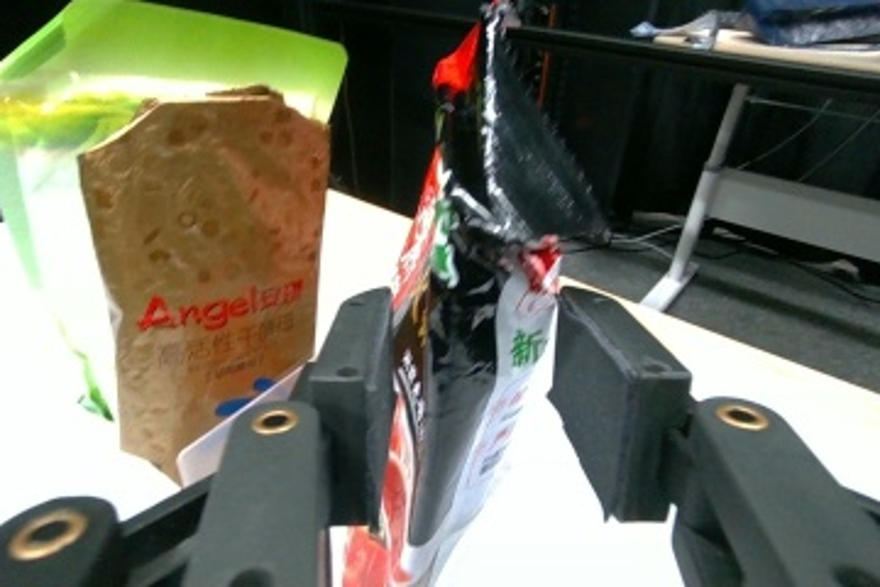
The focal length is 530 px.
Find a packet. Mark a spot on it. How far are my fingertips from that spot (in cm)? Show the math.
Where the fingertips would meet: pixel (471, 324), depth ≈ 11.2 cm
Packet: pixel (204, 179), depth ≈ 18.2 cm
Forward = object depth − fingertip depth = 18.2 − 11.2 = 7.0 cm
Right of the fingertips ≈ -8.6 cm
Down from the fingertips ≈ -4.5 cm
Straight-line distance = √(forward² + right² + down²) = √(7.0² + (-8.6)² + (-4.5)²) = 12.0 cm
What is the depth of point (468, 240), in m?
0.08
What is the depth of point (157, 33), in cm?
23.5
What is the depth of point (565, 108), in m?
1.88
